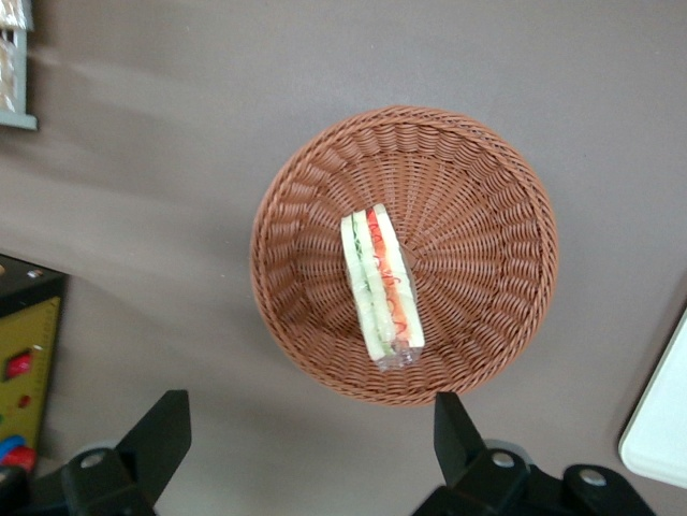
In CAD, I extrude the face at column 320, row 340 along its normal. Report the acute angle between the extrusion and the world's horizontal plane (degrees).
32
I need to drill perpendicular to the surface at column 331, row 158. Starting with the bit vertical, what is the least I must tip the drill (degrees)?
61
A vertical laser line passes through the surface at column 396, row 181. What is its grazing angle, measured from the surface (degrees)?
85
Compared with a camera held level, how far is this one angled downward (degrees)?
79
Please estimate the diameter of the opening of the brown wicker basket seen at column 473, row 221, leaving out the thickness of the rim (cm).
27
